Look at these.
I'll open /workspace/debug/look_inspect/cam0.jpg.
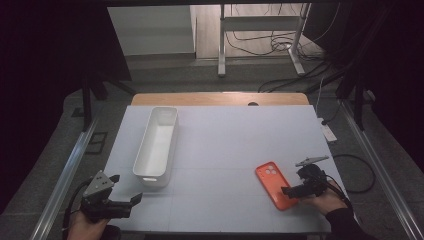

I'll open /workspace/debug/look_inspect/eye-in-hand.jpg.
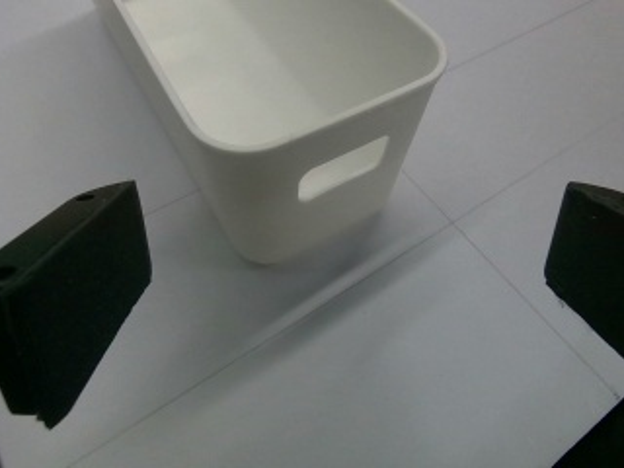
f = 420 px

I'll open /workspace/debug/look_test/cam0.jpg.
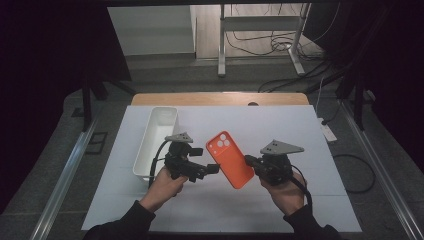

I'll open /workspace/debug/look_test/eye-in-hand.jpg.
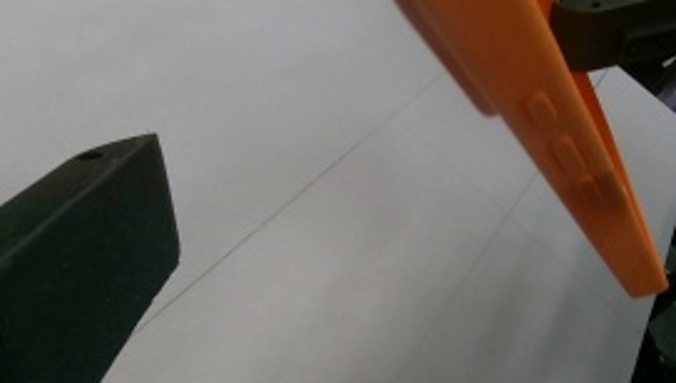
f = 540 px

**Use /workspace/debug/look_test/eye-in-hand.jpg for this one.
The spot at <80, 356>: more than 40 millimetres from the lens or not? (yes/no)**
yes

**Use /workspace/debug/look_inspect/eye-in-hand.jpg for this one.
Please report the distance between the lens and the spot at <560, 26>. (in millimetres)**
312

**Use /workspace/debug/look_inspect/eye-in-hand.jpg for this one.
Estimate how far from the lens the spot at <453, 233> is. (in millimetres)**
220

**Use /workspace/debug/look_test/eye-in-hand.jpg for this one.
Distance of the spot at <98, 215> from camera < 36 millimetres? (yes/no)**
no

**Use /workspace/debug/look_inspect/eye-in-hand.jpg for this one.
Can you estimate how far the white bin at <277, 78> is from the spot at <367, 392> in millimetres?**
197

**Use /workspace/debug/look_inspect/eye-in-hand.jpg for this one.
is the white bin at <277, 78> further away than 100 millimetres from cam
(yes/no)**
yes

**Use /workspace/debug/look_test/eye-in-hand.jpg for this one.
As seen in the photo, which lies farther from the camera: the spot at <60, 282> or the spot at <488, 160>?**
spot at <488, 160>

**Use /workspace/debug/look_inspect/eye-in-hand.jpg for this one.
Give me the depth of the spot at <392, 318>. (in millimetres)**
195

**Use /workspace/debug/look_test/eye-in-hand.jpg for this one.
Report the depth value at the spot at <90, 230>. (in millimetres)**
72

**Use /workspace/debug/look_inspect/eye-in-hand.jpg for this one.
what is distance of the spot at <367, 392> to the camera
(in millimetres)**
178

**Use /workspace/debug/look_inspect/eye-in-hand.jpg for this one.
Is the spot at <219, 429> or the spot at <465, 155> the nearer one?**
spot at <219, 429>

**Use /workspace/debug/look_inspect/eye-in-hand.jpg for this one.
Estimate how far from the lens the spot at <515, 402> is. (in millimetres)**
177

